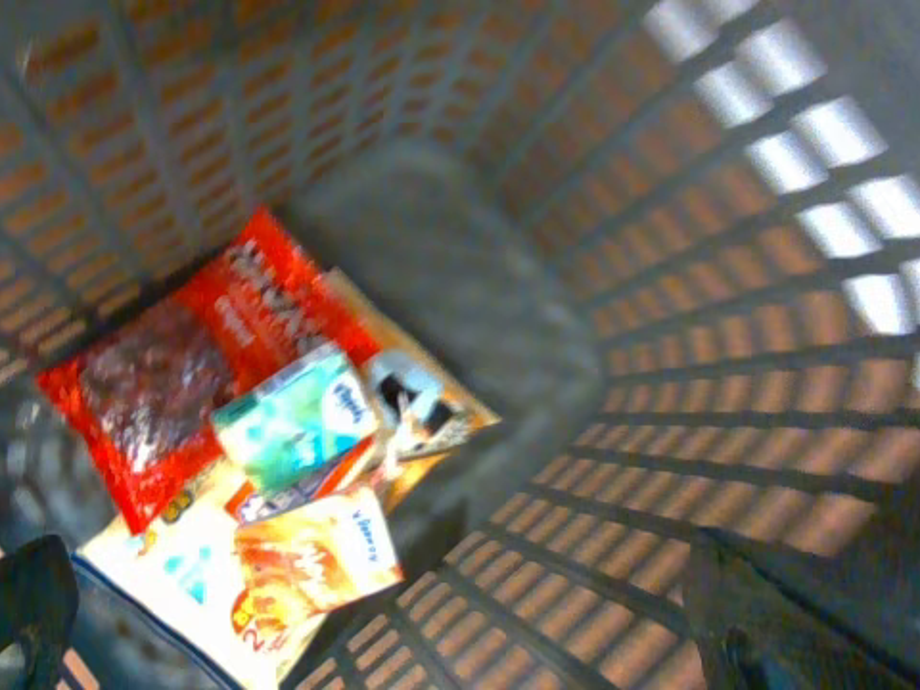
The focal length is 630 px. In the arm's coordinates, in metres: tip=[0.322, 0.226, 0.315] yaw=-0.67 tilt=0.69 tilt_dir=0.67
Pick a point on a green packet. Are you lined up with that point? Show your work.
Green packet: pixel (299, 420)
Where the gripper would land, going straight down: (294, 504)
Gap right in the picture ≈ 0.000 m
Gap up in the picture ≈ 0.042 m
Picture right, in the arm's axes = (cos(yaw), sin(yaw)) = (cos(-0.67), sin(-0.67)) = (0.784, -0.621)
Picture up, in the arm's axes = (-sin(yaw), cos(yaw)) = (0.621, 0.784)
Move = gap right × picture right + gap up × picture up = 0.000 × (0.784, -0.621) + 0.042 × (0.621, 0.784) = (0.026, 0.033) m
Goal = tip + move = (0.322, 0.226) + (0.026, 0.033) = (0.348, 0.259) m
Distance to move = √(0.026² + 0.033²) = 0.042 m
Lined up (within 0.02 m)? 0.042 ≥ 0.02, so no
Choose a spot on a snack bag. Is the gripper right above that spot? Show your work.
Snack bag: pixel (317, 554)
Where the gripper would land, going straight down: (294, 504)
Gap right in the picture ≈ 0.013 m
Gap up in the picture ≈ -0.026 m
Picture right, in the arm's axes = (cos(yaw), sin(yaw)) = (cos(-0.67), sin(-0.67)) = (0.784, -0.621)
Picture up, in the arm's axes = (-sin(yaw), cos(yaw)) = (0.621, 0.784)
Move = gap right × picture right + gap up × picture up = 0.013 × (0.784, -0.621) + (-0.026) × (0.621, 0.784) = (-0.006, -0.028) m
Goal = tip + move = (0.322, 0.226) + (-0.006, -0.028) = (0.316, 0.198) m
Distance to move = √((-0.006)² + (-0.028)²) = 0.029 m
Lined up (within 0.02 m)? 0.029 ≥ 0.02, so no
